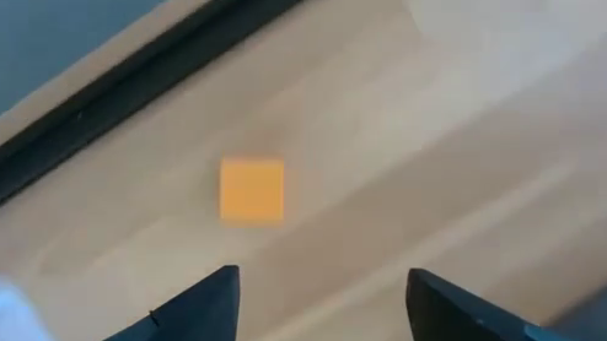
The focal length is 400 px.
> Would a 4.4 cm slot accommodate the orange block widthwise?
Yes
